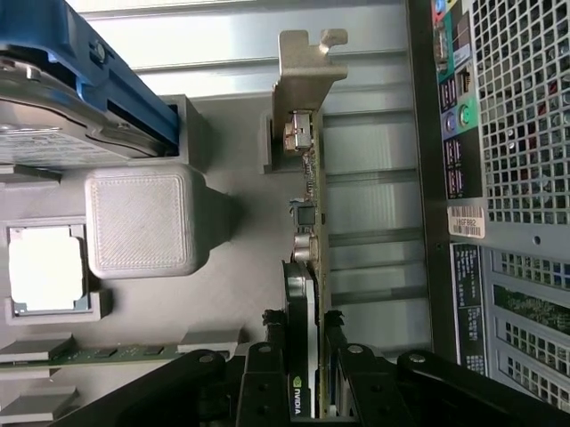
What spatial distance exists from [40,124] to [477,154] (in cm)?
19.5

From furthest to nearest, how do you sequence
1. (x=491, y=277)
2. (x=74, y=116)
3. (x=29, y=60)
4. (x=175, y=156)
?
(x=491, y=277) > (x=175, y=156) > (x=74, y=116) > (x=29, y=60)

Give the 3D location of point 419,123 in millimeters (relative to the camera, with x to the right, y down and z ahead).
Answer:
(84, -59, 216)

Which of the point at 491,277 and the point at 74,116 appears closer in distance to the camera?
the point at 74,116

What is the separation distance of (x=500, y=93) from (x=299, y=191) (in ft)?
0.397

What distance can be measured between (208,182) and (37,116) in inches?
4.87

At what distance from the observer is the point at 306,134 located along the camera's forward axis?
14.4 cm

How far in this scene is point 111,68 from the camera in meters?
0.111

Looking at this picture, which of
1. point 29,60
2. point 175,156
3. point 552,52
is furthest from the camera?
point 175,156

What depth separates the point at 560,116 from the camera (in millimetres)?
130

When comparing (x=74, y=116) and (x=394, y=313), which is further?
(x=394, y=313)

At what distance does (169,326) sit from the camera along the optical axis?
0.746 ft

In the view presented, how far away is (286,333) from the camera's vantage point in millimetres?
137

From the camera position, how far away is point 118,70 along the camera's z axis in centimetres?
11.6

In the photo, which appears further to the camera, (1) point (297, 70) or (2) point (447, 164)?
(2) point (447, 164)

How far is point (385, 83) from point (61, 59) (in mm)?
199

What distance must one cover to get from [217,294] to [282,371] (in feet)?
0.469

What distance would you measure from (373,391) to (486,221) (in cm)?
13.5

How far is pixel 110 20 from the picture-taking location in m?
0.230

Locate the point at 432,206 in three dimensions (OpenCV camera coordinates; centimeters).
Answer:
(9.3, -0.7, 21.8)

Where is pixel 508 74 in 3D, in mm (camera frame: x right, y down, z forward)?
(101, -65, 155)

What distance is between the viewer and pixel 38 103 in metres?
0.097

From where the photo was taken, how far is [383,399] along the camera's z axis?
0.079 m
